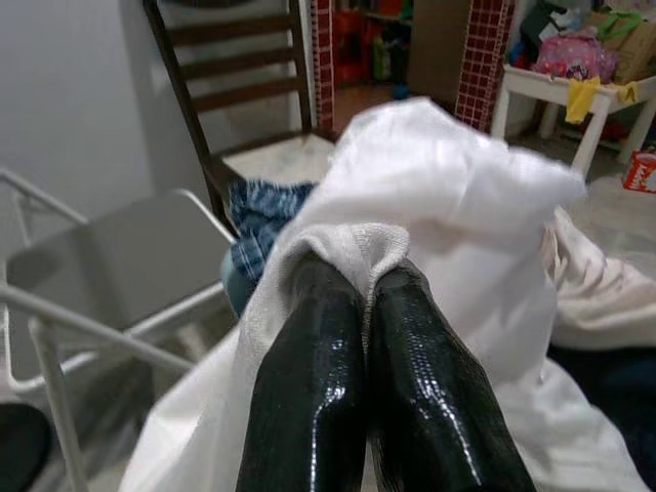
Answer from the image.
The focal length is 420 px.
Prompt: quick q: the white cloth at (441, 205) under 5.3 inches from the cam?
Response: no

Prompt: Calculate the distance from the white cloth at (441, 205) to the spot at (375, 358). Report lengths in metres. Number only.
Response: 0.150

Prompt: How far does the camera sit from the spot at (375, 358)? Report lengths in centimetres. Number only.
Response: 7.0

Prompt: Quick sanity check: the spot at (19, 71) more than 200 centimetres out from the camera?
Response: no

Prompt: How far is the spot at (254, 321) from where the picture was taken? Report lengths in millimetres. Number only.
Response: 107

